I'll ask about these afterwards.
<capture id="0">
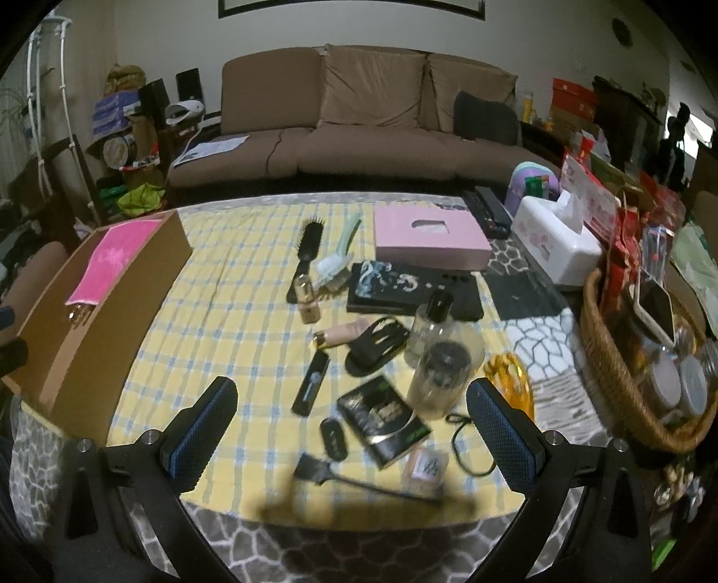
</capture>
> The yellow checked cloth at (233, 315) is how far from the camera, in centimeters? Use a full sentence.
The distance between the lens and the yellow checked cloth at (233, 315) is 33.4 centimeters.
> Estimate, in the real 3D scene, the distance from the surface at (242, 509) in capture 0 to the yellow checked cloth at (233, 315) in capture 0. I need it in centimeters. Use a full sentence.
The real-world distance between the surface at (242, 509) in capture 0 and the yellow checked cloth at (233, 315) in capture 0 is approximately 23.5 centimeters.
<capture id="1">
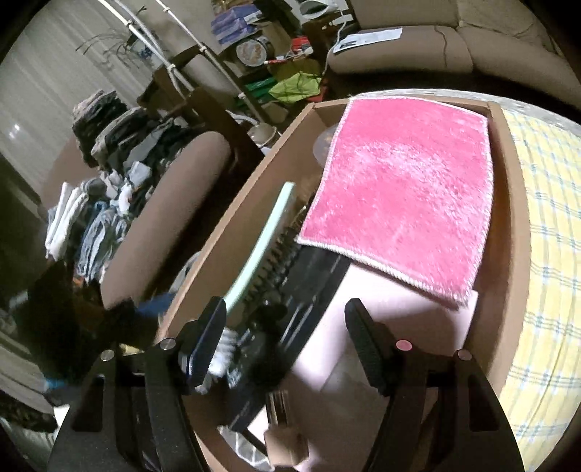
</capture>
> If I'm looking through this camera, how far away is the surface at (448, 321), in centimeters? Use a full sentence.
The surface at (448, 321) appears at a camera distance of 10.8 centimeters.
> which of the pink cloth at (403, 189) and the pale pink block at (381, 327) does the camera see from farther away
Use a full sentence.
From the camera's viewpoint, the farther of the pink cloth at (403, 189) and the pale pink block at (381, 327) is the pink cloth.
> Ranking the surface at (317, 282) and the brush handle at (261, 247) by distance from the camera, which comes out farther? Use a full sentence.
Depth comparison of the surface at (317, 282) and the brush handle at (261, 247): the farther is the brush handle at (261, 247).
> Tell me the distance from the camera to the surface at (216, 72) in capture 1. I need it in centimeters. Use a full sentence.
The camera depth at the surface at (216, 72) in capture 1 is 108.7 centimeters.
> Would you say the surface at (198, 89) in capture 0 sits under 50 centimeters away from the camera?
Nope.
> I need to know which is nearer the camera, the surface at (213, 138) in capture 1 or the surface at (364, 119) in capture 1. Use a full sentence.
Of the surface at (213, 138) in capture 1 and the surface at (364, 119) in capture 1, nearest the camera position is the surface at (364, 119) in capture 1.
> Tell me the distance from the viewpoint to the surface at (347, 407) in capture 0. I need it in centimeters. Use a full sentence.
In camera coordinates, the surface at (347, 407) in capture 0 has a depth of 22.5 centimeters.
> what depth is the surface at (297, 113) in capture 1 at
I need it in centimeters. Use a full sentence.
The range from the camera to the surface at (297, 113) in capture 1 is 125.6 centimeters.
